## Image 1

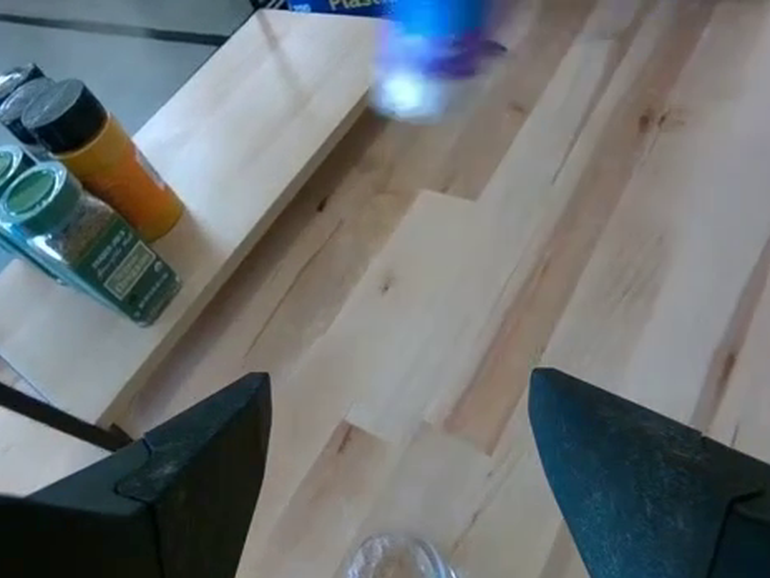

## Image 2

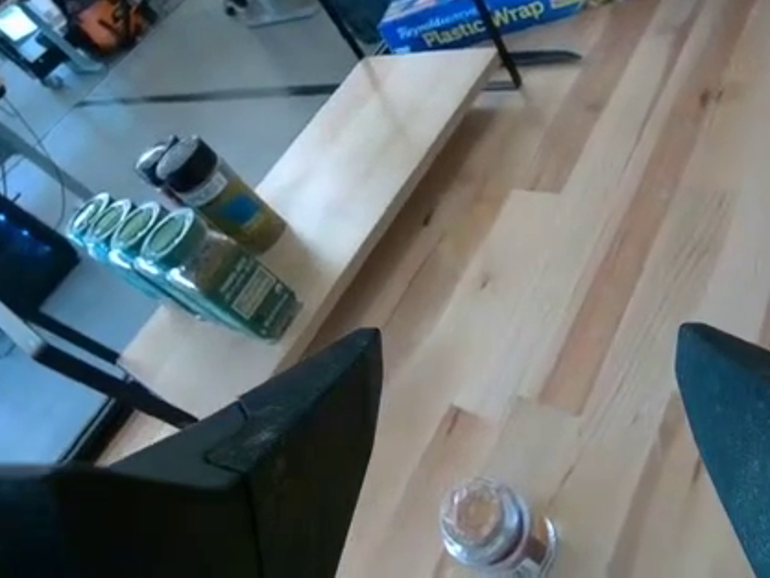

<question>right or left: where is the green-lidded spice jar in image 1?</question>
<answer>left</answer>
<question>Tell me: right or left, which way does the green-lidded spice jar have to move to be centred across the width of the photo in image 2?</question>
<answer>right</answer>
